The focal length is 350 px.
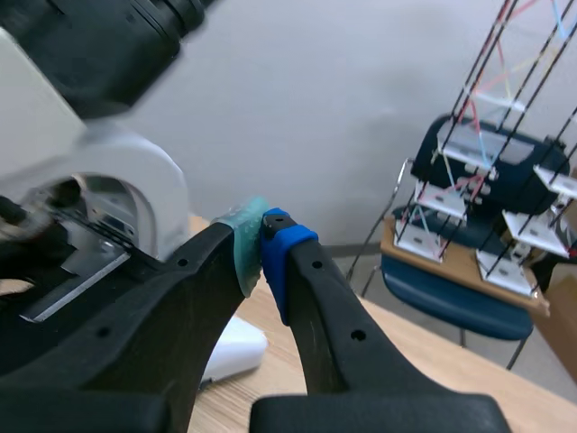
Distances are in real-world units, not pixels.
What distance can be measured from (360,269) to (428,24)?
112.4 centimetres

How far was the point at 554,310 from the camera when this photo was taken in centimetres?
166.7

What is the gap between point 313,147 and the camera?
135.5cm

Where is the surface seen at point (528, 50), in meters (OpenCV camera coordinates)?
(0.795, -0.558, 1.180)

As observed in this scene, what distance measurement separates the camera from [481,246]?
124.5cm

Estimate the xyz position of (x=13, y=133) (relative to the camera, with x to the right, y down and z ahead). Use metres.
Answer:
(-0.118, -0.034, 0.146)

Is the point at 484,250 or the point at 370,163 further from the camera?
the point at 370,163

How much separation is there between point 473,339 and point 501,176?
2.509 feet

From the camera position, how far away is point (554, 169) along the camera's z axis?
1090 mm

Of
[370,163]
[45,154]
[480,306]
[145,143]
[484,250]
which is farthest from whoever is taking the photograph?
[370,163]

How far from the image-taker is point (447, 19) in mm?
1181

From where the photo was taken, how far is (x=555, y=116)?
1369 mm

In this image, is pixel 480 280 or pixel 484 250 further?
pixel 484 250

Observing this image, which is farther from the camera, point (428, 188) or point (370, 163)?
point (370, 163)

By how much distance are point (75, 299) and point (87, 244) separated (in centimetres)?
5.0

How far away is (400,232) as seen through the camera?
1207mm

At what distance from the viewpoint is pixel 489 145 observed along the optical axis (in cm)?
100.9

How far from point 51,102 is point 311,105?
1.162 metres

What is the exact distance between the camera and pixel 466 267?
115.7 centimetres

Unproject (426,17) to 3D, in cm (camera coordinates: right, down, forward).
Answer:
(44.2, -65.7, 116.3)

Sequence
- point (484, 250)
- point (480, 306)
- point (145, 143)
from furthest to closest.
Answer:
point (484, 250)
point (480, 306)
point (145, 143)

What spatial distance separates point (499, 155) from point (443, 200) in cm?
20.7

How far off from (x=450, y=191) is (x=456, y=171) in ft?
0.230
